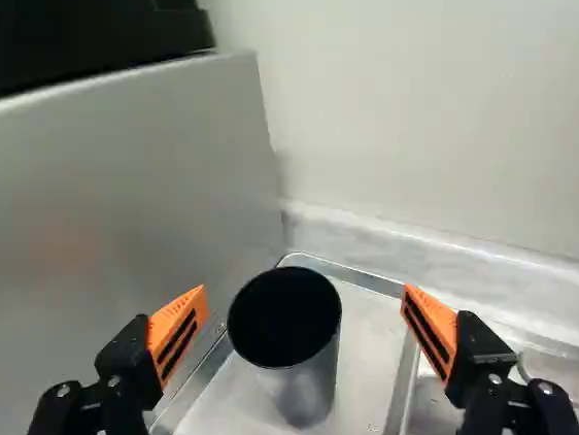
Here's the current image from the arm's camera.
Camera-to-metal tray at (x=360, y=401) range, in centimeters? Just the number.
26
Is the gap between the camera and the cup at (x=309, y=386) smaller than 40cm?
yes
I need the actual distance from the cup at (x=309, y=386) to pixel (x=237, y=159), not the on-screen one. [centimeters] Just the number.
23
Quick sanity check: pixel (x=174, y=358) more than 21cm out from the camera?
no
